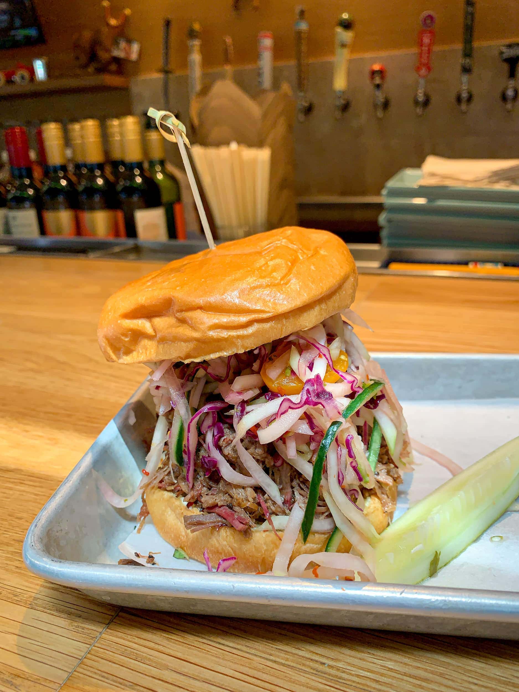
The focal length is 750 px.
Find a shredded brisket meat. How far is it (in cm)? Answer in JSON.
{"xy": [242, 498], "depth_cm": 31.3}
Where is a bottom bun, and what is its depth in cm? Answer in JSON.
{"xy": [233, 539], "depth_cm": 30.7}
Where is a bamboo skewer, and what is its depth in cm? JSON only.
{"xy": [185, 160], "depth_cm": 32.6}
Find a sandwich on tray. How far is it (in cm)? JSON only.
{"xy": [261, 407], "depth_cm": 31.0}
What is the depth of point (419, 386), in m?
0.404
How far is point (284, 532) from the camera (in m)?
0.301
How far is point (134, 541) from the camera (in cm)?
32.1
